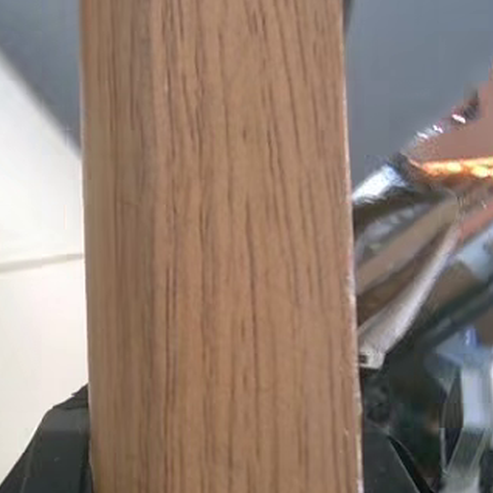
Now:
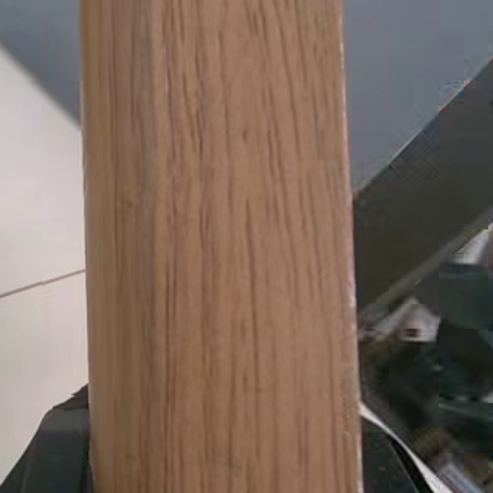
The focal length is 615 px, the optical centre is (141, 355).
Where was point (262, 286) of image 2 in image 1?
moved
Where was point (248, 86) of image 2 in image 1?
moved
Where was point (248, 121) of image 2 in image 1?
moved
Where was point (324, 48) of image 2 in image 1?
on the gripper
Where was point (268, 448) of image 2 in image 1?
moved
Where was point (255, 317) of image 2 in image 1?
moved
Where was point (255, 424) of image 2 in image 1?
moved
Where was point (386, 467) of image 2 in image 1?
on the gripper
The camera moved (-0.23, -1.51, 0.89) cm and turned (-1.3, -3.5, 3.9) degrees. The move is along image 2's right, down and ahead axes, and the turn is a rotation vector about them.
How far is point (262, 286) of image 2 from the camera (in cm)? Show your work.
Match in image 1: it moved, so can't triangulate
Depth by eye ≈ 6.5 cm
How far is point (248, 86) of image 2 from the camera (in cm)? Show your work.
Match in image 1: it moved, so can't triangulate
Depth by eye ≈ 6.8 cm
